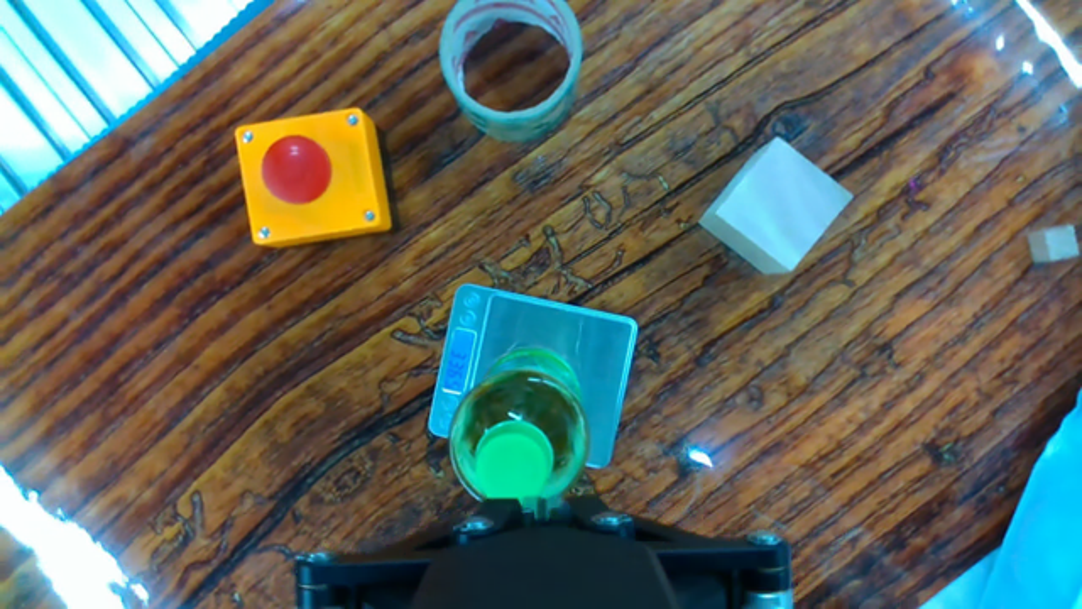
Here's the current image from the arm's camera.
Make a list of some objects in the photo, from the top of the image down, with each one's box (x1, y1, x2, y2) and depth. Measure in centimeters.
- white cube: [700, 139, 852, 274], 46.1 cm
- digital scale: [429, 284, 637, 469], 51.7 cm
- green bottle: [450, 348, 588, 502], 30.5 cm

